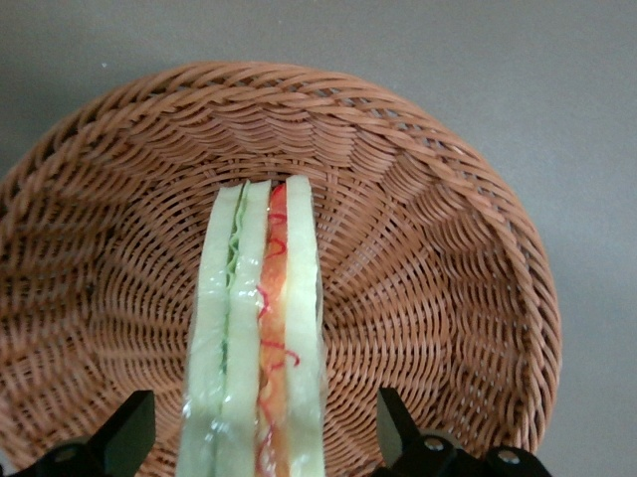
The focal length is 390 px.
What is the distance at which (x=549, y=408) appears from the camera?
0.19m

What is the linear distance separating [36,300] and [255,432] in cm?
14.6

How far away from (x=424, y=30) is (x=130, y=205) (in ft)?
0.59

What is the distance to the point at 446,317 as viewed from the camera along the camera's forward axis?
22.4 cm

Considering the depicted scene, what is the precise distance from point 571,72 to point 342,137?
0.13 m

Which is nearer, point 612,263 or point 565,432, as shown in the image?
point 612,263

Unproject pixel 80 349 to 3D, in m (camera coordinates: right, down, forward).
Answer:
(-0.142, 0.063, 0.226)

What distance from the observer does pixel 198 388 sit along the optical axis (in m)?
0.14

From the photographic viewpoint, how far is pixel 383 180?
0.20 metres

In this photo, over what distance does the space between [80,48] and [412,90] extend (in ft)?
0.57

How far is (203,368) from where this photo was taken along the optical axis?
0.466ft

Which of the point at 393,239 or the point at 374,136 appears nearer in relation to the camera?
the point at 374,136

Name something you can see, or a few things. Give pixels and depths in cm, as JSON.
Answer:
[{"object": "sandwich", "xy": [261, 337], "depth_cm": 14.5}]

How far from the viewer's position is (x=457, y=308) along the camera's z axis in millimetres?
222

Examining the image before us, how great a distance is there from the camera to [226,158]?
0.652 feet

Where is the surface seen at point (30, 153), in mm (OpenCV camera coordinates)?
(-123, -38, 162)

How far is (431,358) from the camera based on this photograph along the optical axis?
22.9 centimetres

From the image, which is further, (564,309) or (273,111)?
(564,309)
